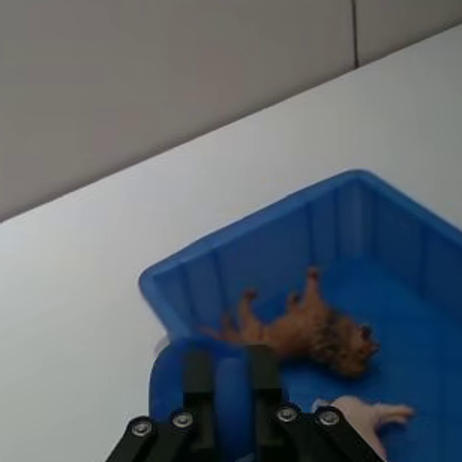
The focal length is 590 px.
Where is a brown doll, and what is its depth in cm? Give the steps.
Location: (312, 330)
Opposite edges: (287, 358), (317, 269)
Apparent span = √((317 − 287)² + (358 − 269)²) = 94 px
Physical span ≈ 6.0 cm
Distance = focal length × physical span / apparent span = 590 × 6.0 / 94 = 37.7 cm
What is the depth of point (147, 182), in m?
0.570
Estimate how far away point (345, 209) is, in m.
0.405
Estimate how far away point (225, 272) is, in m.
0.371
